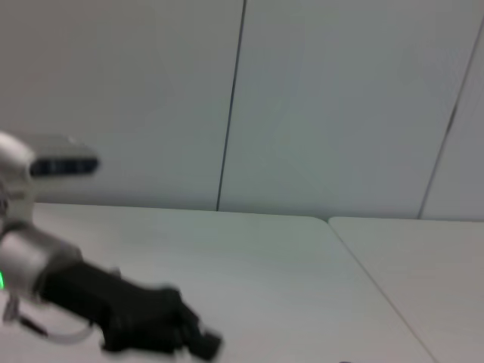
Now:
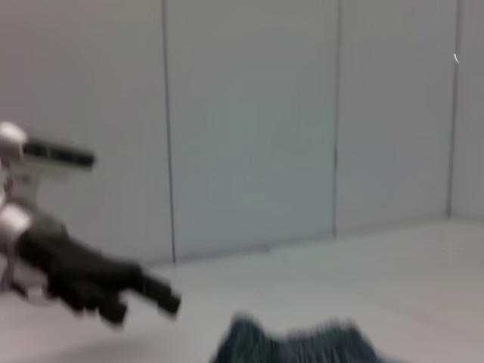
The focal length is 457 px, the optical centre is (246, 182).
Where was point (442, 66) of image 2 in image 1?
out of view
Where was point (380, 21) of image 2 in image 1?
out of view
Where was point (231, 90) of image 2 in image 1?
[326, 25]
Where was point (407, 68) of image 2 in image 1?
out of view
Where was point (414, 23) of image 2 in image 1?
out of view
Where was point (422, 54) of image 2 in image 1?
out of view
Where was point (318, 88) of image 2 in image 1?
[449, 41]
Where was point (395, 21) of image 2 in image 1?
out of view
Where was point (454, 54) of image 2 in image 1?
out of view
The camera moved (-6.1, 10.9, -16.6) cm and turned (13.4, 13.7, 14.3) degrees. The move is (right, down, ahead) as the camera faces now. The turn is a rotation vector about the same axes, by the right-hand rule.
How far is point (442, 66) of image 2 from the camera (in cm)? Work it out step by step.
In image 1: out of view, so can't triangulate
Estimated depth ~ 111.8 cm
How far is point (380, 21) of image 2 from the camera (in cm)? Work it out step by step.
In image 1: out of view, so can't triangulate
Estimated depth ~ 101.1 cm
